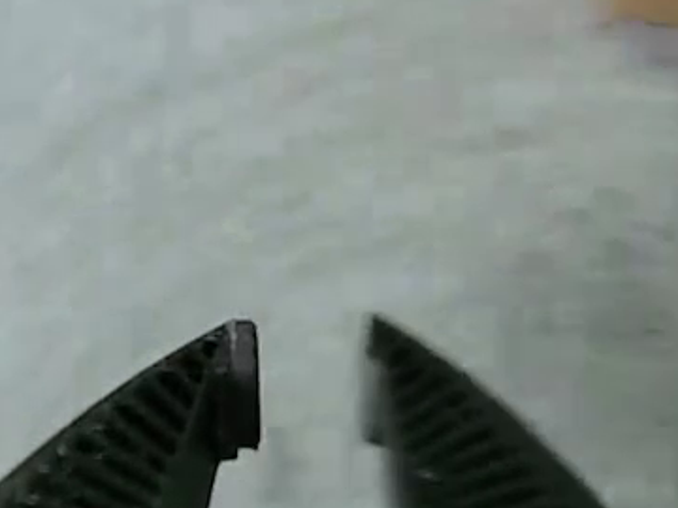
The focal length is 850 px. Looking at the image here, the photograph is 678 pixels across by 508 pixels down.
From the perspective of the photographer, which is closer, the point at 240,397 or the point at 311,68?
the point at 240,397

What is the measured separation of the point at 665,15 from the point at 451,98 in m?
0.073

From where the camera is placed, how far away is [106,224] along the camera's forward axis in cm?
26.7

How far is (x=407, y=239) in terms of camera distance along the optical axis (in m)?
0.263

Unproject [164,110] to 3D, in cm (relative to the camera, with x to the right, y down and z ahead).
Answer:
(-5.7, -4.7, 27.7)

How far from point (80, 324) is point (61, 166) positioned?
0.174ft

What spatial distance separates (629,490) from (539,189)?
8.9 centimetres

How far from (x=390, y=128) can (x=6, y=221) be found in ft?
0.416

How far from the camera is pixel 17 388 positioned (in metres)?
0.256

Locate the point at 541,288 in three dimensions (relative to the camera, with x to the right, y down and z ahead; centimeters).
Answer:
(6.0, 1.0, 25.9)

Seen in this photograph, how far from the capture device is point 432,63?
0.278 m

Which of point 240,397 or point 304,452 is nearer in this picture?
point 240,397

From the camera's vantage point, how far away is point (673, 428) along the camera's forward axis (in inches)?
9.75

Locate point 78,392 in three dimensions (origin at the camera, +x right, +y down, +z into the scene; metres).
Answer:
(-0.078, 0.041, 0.255)

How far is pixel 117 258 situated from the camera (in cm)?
26.5

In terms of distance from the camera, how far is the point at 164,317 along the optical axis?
26.0cm

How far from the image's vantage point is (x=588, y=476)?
24.6 cm

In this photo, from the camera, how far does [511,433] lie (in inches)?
4.13

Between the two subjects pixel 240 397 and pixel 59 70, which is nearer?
pixel 240 397

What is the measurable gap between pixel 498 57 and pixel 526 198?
0.158 ft

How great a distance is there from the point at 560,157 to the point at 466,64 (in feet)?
0.139
